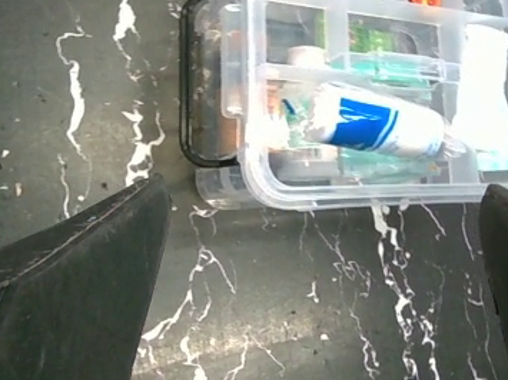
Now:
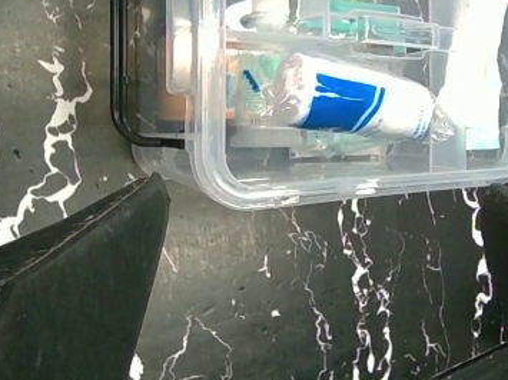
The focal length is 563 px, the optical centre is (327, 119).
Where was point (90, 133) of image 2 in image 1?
[163, 171]
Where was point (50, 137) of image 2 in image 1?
[131, 173]
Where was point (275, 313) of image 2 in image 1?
[324, 337]
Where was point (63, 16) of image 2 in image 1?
[142, 77]
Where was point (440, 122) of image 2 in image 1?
[452, 141]
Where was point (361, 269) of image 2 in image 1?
[403, 299]
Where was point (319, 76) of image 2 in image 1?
[342, 100]
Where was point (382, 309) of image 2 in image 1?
[427, 339]
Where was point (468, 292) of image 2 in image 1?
out of view
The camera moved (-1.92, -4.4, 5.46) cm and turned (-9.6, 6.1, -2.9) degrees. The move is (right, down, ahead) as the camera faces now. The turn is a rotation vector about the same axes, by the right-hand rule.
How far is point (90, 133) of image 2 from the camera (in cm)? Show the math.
Same point in image 1: (163, 171)
Lens distortion: small
Corrected for the turn = (163, 171) rotated by (9.6, -6.1, 2.9) degrees = (95, 66)
Parallax in y = 66 − 133 = -67 px
Pixels from centre = 66 − 119 = -53 px
Depth = (focal length × move down − pixels from centre × move ahead) / parallax = (563 × (-4.4) − (-53) × 5.46) / (-67) = (-2477.2 − (-289.38)) / (-67) = -2187.82 / (-67) = 32.7 cm
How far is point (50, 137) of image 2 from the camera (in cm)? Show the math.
Same point in image 1: (131, 173)
Lens distortion: small
Corrected for the turn = (131, 173) rotated by (9.6, -6.1, 2.9) degrees = (61, 67)
Parallax in y = 67 − 137 = -70 px
Pixels from centre = 67 − 119 = -52 px
Depth = (focal length × move down − pixels from centre × move ahead) / parallax = (563 × (-4.4) − (-52) × 5.46) / (-70) = (-2477.2 − (-283.92)) / (-70) = -2193.28 / (-70) = 31.3 cm
